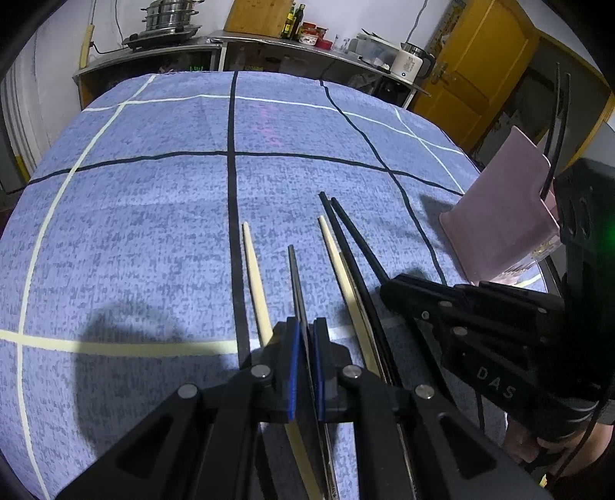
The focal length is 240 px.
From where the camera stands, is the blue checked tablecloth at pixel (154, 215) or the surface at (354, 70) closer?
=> The blue checked tablecloth at pixel (154, 215) is closest.
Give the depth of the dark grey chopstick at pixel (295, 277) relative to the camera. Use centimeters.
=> About 14.0 cm from the camera.
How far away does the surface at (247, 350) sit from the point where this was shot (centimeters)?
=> The depth is 11.1 cm.
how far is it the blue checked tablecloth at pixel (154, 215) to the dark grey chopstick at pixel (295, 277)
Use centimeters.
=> Straight line: 10.2 cm.
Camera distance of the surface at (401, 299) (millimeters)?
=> Somewhere near 133 mm.
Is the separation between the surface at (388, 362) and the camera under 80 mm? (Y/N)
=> N.
